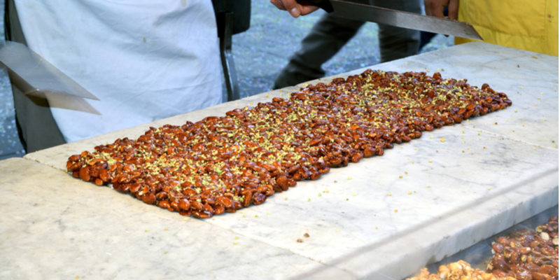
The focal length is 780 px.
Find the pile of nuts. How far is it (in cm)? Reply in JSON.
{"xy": [280, 140], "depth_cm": 106.4}
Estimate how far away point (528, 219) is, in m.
0.956
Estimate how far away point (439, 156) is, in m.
1.057
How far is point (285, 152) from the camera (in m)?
1.041
